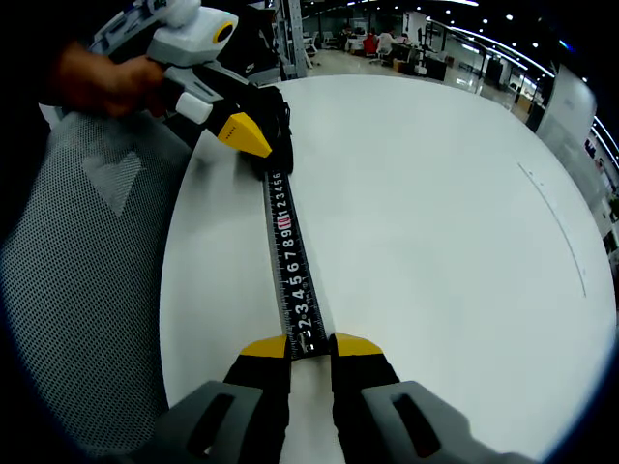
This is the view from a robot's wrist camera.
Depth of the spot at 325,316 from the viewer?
135mm
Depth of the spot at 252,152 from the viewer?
159mm
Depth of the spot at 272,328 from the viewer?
132mm
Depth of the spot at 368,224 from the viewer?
171mm
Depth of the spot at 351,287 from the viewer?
145mm
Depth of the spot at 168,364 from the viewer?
114mm
